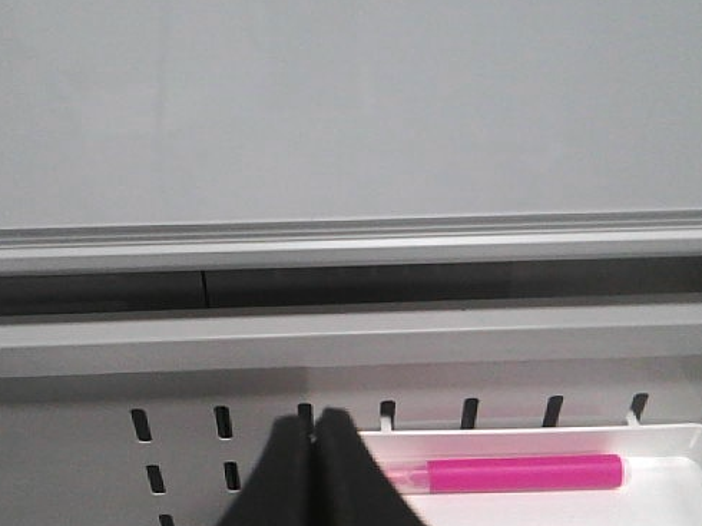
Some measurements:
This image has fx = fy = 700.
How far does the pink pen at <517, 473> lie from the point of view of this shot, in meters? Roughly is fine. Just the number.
0.35
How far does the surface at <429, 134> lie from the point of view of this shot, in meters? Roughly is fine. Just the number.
0.26
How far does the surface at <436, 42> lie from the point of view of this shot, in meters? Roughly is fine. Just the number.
0.24
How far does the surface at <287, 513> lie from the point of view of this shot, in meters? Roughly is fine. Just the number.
0.08
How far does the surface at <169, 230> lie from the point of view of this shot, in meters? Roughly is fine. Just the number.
0.27
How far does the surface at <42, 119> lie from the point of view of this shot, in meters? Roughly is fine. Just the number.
0.25
